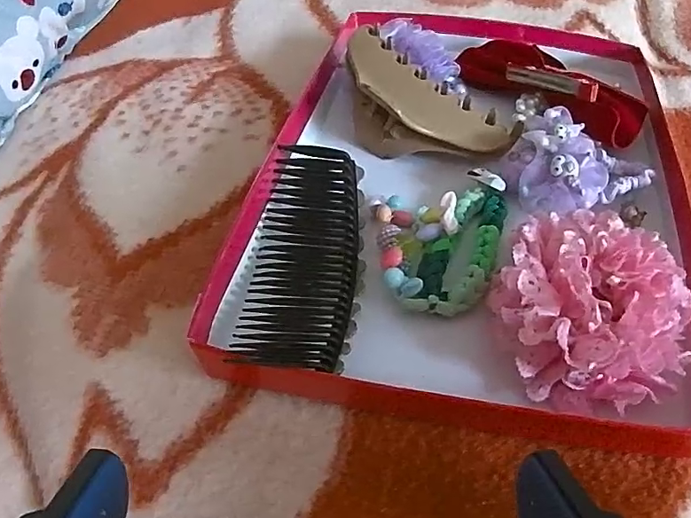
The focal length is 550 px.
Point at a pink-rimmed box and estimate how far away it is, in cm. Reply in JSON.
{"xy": [403, 363], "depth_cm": 22.3}
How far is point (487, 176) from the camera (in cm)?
25.9
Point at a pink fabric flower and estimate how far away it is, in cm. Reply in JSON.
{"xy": [591, 299], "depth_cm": 18.6}
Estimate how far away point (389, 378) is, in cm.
22.0
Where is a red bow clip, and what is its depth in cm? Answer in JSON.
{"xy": [506, 66], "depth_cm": 30.2}
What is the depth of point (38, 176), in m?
0.341
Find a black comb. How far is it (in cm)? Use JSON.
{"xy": [300, 303], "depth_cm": 22.7}
